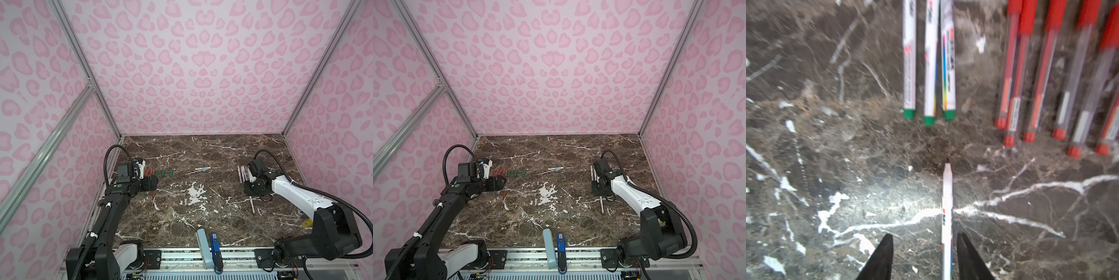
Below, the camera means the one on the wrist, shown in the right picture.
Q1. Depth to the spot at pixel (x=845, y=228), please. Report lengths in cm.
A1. 15.6 centimetres

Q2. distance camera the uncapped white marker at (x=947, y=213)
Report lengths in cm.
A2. 15.3 centimetres

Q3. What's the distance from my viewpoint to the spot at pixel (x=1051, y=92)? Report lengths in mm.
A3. 140 millimetres

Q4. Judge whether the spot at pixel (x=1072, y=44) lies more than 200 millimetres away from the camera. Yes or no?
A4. no

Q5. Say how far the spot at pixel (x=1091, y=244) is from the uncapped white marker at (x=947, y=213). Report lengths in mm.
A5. 139 millimetres

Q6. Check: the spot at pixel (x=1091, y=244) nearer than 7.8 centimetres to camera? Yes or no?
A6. no

